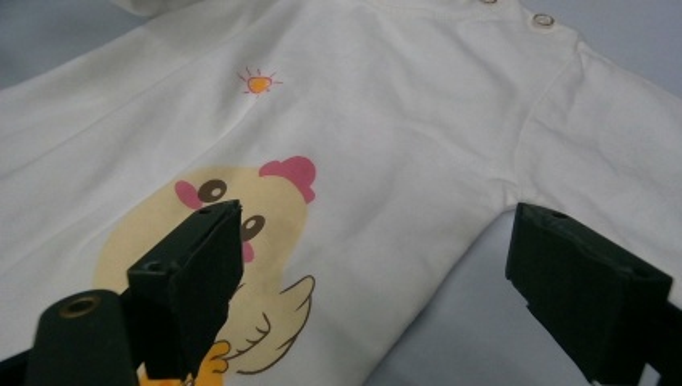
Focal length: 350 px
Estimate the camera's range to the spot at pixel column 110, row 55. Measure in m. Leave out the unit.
0.209
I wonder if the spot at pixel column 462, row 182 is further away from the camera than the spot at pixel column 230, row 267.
Yes
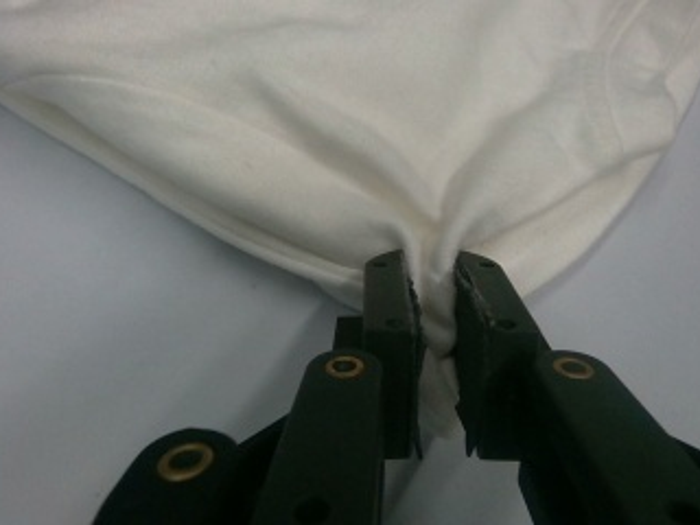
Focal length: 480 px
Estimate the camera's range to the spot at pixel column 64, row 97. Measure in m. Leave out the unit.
0.118
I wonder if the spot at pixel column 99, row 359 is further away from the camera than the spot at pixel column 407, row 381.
Yes
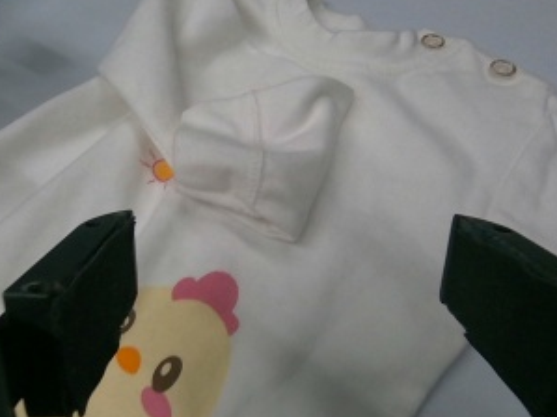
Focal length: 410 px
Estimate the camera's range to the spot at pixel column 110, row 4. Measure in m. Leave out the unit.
0.303
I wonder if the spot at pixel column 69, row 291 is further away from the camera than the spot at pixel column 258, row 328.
No
